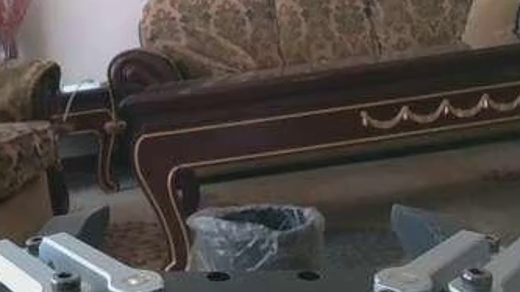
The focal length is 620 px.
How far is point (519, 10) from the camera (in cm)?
280.0
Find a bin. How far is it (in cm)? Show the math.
Position in the image: (256, 236)
Endpoints: (193, 241), (324, 235)
Size in pixels = √((324 − 193)² + (241 − 235)²) = 131 px
Real size ≈ 24.3 cm
Depth = focal length × real size ÷ size in pixels = 620 × 24.3 ÷ 131 = 115.0 cm
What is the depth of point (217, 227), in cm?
110.3
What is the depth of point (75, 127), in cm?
284.4
